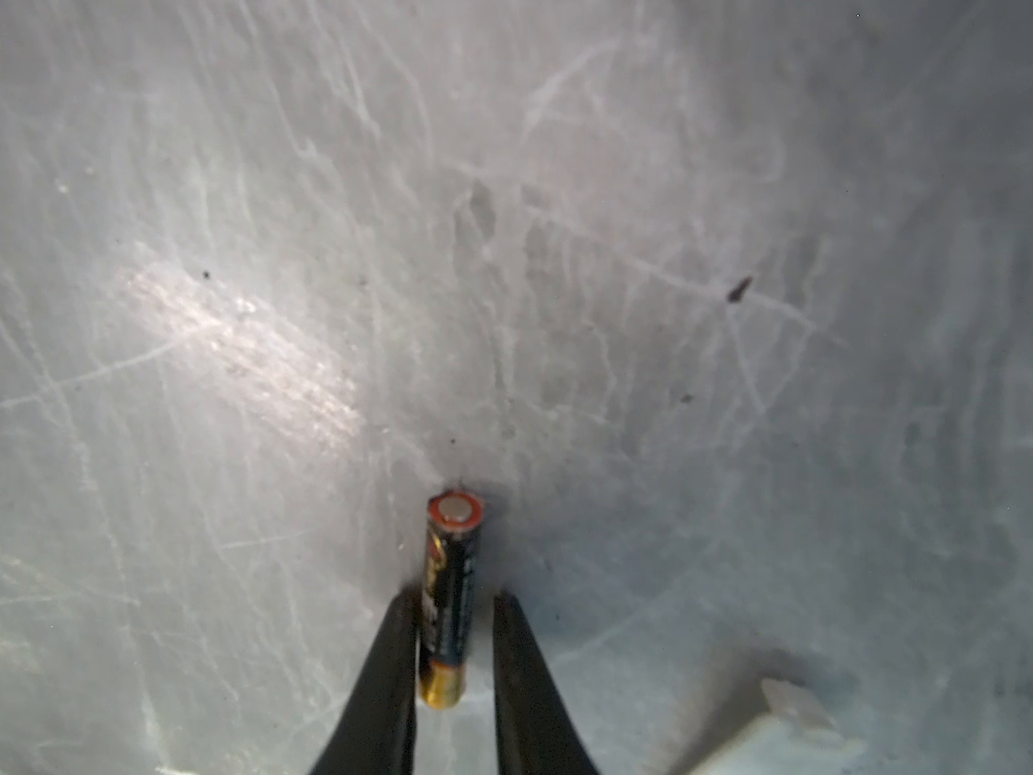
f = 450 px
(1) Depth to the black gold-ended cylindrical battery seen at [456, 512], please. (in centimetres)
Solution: 8.2
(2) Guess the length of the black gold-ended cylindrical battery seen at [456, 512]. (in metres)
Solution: 0.045
